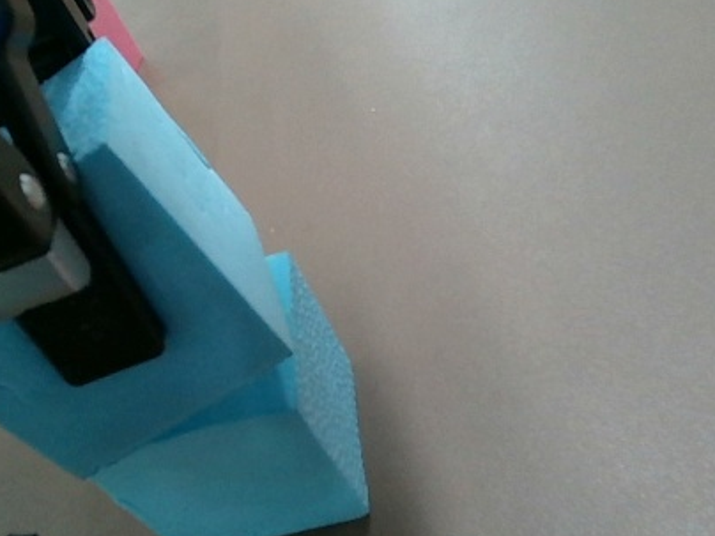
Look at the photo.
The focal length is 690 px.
**What's the distance from my viewpoint to pixel 646,483 in millimeters? Just the number.**
187

**Estimate the distance from the camera to pixel 117,487. In millimeters, please. Just the number.**
179

**i need the depth for pixel 384,381
In millimeters, please. Just the number.**
236

**What's the distance from my viewpoint to pixel 356,374 in millimeters? Just the number.**
241

**Estimate depth: pixel 248,526. In millimeters, please. Just the number.**
198

**how far is it pixel 384,381 to pixel 248,526
In millimeters, please. Just the number.**
68

